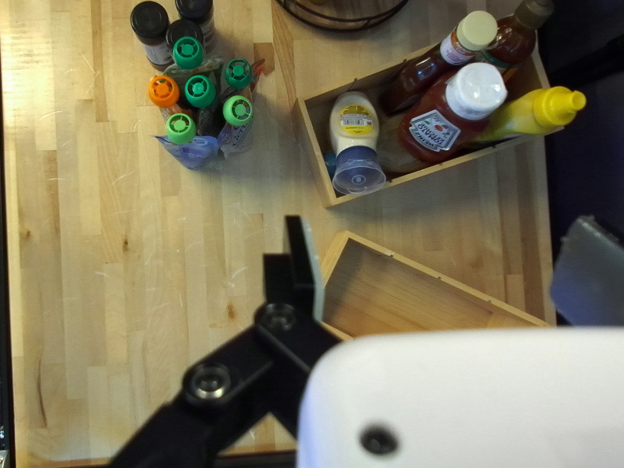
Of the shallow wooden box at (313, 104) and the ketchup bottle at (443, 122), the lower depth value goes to the ketchup bottle.
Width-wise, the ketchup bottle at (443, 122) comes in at 2.8 in.
